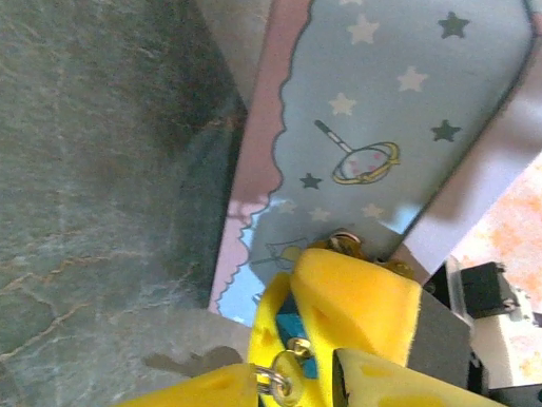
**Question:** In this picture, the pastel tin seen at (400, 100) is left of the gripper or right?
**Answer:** right

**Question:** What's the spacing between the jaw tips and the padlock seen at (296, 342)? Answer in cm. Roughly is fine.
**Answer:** 2 cm

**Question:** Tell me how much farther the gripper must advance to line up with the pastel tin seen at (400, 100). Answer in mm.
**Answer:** 37 mm

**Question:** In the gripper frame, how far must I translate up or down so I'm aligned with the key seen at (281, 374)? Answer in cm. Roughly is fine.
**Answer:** 2 cm down

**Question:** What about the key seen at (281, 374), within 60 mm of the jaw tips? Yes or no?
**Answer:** yes

